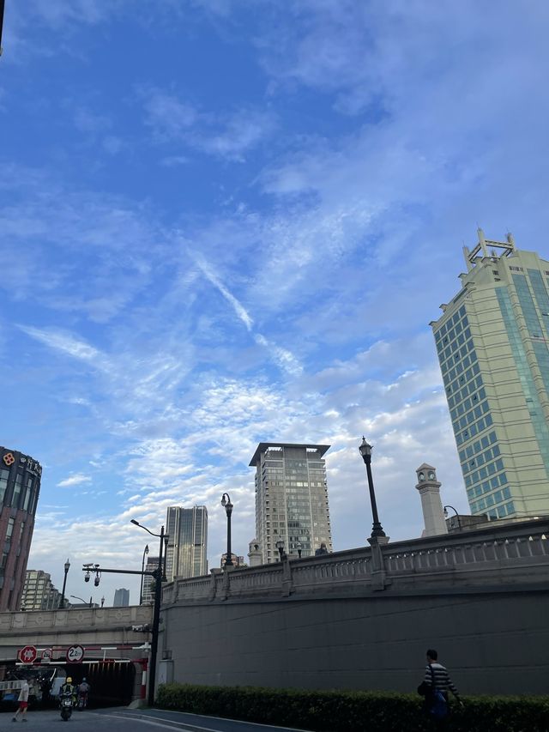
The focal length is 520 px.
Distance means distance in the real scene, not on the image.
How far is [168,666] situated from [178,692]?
353 centimetres

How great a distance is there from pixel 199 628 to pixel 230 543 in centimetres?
423

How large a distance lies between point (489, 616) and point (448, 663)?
5.74 feet

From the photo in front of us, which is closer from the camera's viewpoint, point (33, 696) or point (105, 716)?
point (105, 716)

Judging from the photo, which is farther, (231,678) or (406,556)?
(231,678)

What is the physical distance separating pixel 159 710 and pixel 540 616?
1819 cm

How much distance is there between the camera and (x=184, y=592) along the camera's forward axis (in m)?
26.2

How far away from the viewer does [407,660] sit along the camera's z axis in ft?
45.6

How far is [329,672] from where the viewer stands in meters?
16.0

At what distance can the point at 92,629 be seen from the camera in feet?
108

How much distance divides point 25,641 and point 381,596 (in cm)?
2931

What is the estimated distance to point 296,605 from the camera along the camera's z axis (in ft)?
58.0

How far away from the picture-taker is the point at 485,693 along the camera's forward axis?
1205 centimetres

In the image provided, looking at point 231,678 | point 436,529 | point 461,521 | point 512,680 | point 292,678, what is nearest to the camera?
point 512,680

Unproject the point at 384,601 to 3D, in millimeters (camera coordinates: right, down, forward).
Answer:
(3114, 6664, 14805)

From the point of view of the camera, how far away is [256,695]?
1648cm

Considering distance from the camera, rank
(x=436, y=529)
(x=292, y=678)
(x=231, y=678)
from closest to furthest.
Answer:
(x=292, y=678) → (x=231, y=678) → (x=436, y=529)

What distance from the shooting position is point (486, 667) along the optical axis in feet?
40.2

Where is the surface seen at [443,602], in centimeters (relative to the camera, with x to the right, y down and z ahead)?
(431, 605, 1339)

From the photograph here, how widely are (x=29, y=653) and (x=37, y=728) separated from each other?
2680mm

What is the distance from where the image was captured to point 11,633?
34.2m

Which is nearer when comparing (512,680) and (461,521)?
(512,680)

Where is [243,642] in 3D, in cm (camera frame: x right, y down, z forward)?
(-120, 1056, 2003)
